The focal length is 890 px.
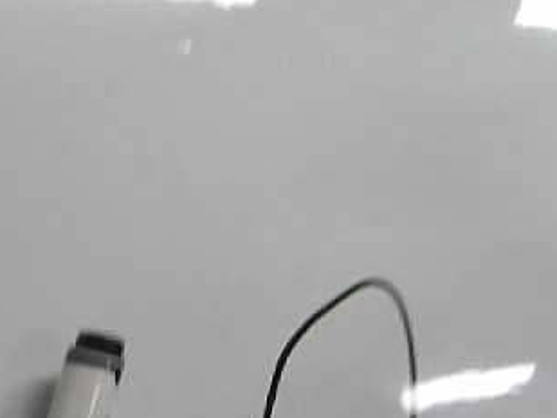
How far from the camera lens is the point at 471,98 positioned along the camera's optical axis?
0.344 metres

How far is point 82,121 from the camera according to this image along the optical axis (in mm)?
260

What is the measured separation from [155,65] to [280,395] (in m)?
0.109

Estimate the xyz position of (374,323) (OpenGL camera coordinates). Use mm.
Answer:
(33, -39, -301)

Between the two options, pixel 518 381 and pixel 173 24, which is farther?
pixel 518 381

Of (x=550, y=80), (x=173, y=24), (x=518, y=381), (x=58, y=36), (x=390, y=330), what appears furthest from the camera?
(x=550, y=80)

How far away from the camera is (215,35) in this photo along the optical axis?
0.288 metres

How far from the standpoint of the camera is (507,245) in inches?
13.40

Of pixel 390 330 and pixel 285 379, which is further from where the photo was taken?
pixel 390 330

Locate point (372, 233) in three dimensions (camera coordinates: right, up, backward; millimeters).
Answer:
(33, -8, -307)

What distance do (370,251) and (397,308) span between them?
23 mm

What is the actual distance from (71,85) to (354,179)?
10.1 cm

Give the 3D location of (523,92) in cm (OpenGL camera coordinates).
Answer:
(9.9, 4.7, -35.9)

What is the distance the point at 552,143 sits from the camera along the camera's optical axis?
1.192 ft

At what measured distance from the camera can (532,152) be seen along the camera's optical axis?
0.357 metres

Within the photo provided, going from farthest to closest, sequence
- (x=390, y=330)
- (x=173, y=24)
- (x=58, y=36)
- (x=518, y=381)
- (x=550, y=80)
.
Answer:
1. (x=550, y=80)
2. (x=518, y=381)
3. (x=390, y=330)
4. (x=173, y=24)
5. (x=58, y=36)

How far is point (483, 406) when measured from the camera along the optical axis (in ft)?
1.050

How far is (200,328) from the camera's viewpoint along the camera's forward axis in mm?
268

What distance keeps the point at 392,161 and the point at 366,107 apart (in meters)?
0.021

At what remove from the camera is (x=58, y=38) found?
0.261 meters

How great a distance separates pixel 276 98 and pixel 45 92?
7.6 centimetres

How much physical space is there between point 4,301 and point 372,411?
0.413ft

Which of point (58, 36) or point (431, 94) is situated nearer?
point (58, 36)
